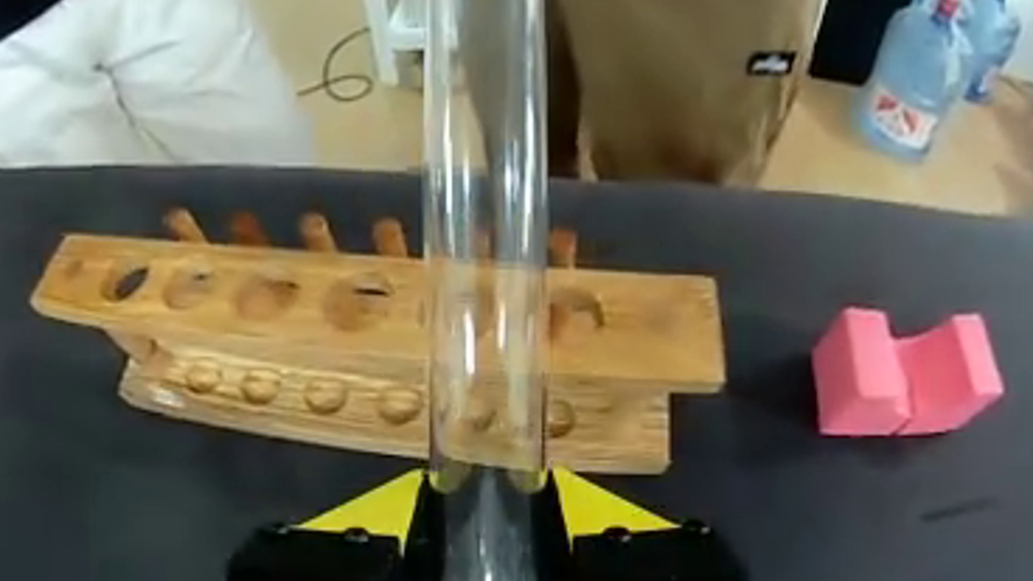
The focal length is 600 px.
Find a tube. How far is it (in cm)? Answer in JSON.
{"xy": [489, 49], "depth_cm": 9.9}
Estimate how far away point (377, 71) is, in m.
1.65
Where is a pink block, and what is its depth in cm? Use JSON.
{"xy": [863, 391], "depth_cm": 19.4}
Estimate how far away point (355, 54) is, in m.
1.72
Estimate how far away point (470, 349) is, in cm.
10.1
